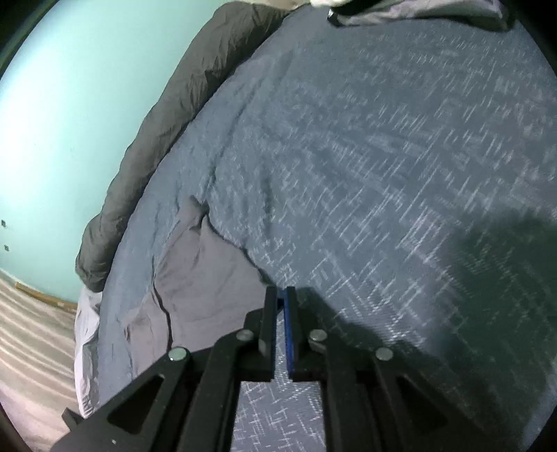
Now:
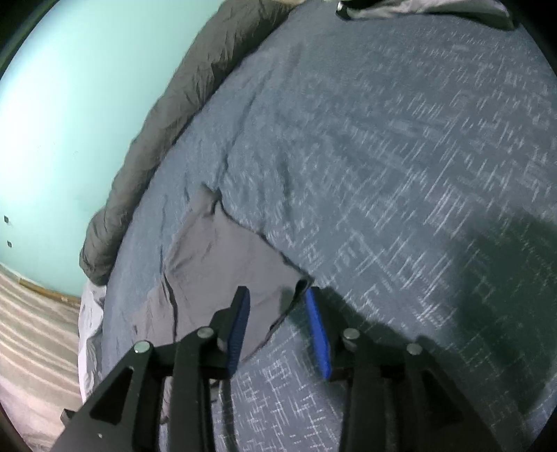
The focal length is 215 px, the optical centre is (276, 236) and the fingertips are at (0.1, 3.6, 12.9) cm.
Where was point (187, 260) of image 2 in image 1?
[175, 270]
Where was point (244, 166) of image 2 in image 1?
[230, 179]
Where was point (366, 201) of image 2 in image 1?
[341, 221]
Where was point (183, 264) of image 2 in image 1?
[171, 273]
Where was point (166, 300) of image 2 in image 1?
[157, 307]
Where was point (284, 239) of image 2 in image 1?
[263, 256]
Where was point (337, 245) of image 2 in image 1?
[311, 265]
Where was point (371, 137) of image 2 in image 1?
[351, 152]
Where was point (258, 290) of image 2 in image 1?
[238, 304]
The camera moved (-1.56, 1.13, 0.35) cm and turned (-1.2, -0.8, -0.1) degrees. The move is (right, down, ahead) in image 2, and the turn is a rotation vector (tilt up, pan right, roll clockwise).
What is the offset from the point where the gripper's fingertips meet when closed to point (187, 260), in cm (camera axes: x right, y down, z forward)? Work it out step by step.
Match in image 1: (175, 270)
Lens distortion: small
Corrected for the turn = (175, 270) rotated by (1.2, 0.8, 0.1) degrees = (179, 265)
Parallax in x = 179 - 187 = -8 px, too small to triangulate
Depth ~ 27.1 cm
Right of the camera ~ -12.0 cm
Down from the camera ~ 3.3 cm
From the fingertips = (right, down, depth) - fingertips = (-12.0, 3.3, 27.1) - (0.1, 3.6, 12.9) = (-12.1, -0.3, 14.2) cm
Between the fingers? no
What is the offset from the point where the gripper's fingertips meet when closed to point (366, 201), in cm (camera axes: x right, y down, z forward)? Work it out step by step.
Match in image 1: (341, 221)
Lens distortion: too large to triangulate
Depth ~ 13.6 cm
Right of the camera ~ 6.2 cm
Down from the camera ~ -2.4 cm
From the fingertips = (right, down, depth) - fingertips = (6.2, -2.4, 13.6) - (0.1, 3.6, 12.9) = (6.1, -6.0, 0.7) cm
Between the fingers? no
